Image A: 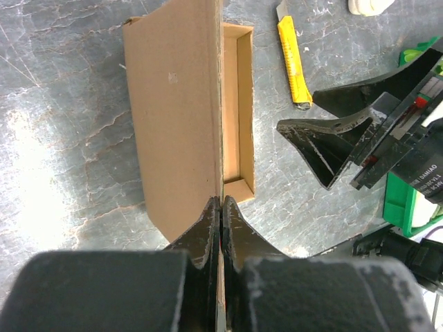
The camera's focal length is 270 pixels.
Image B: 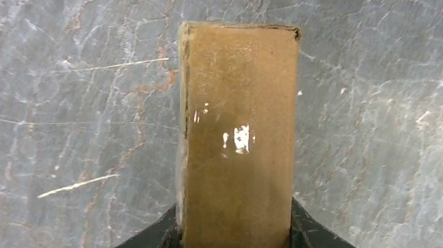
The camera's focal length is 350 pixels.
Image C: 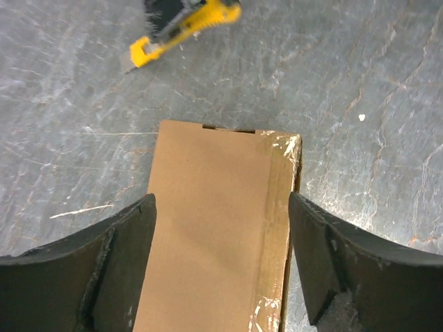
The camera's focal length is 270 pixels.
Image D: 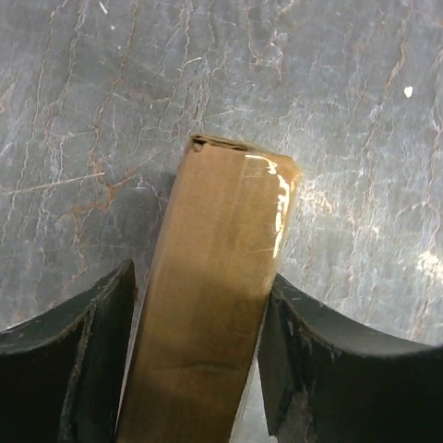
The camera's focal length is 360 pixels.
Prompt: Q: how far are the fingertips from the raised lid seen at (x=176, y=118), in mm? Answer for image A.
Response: 65 millimetres.

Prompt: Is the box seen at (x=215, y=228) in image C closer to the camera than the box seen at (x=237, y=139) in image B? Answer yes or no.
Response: No.

